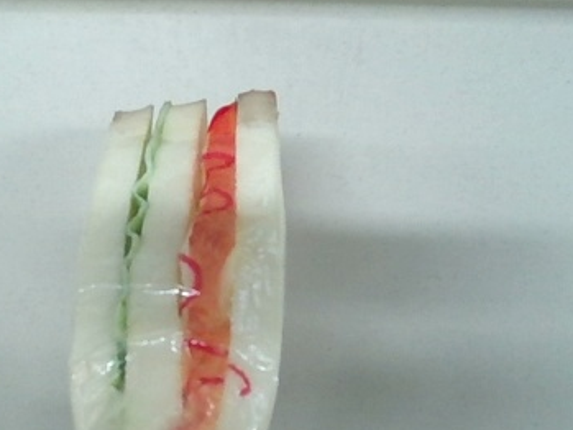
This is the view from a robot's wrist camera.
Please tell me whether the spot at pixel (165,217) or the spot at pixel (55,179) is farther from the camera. Given the spot at pixel (165,217) and the spot at pixel (55,179), the farther one from the lens is the spot at pixel (55,179).
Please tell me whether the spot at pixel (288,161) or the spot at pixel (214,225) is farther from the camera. Given the spot at pixel (288,161) and the spot at pixel (214,225), the farther one from the lens is the spot at pixel (288,161).
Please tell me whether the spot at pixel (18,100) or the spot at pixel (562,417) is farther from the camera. Given the spot at pixel (18,100) and the spot at pixel (562,417), the farther one from the lens is the spot at pixel (562,417).
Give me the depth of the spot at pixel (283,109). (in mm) Along the camera's viewing axis, the spot at pixel (283,109) is 246 mm out.
